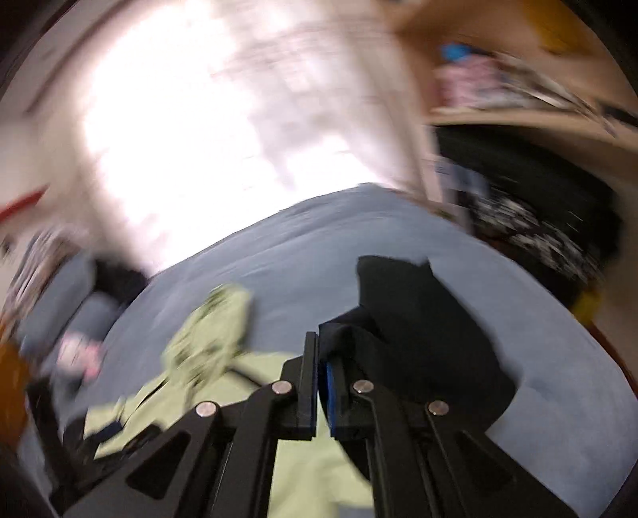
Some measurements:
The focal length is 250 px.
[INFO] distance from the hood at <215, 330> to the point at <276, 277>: 223 millimeters
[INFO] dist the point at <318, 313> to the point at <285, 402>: 397 millimeters
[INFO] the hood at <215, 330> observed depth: 503 millimeters
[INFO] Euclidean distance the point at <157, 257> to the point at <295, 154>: 1006 millimeters
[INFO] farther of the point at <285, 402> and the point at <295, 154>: the point at <295, 154>
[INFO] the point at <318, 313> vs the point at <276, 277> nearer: the point at <318, 313>
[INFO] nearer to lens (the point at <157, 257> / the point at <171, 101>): the point at <171, 101>
